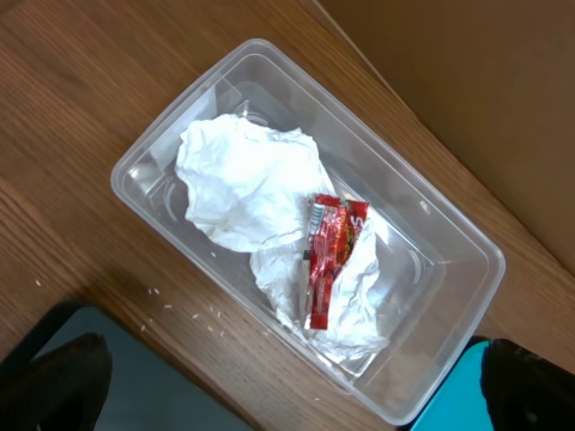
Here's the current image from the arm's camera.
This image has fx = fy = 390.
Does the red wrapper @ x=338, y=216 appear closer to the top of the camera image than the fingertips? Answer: yes
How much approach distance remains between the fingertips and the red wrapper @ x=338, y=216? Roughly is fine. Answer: 29 cm
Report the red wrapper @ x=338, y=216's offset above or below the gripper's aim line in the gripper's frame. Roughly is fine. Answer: down: 10 cm
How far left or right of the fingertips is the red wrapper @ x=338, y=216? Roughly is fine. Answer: right: 4 cm
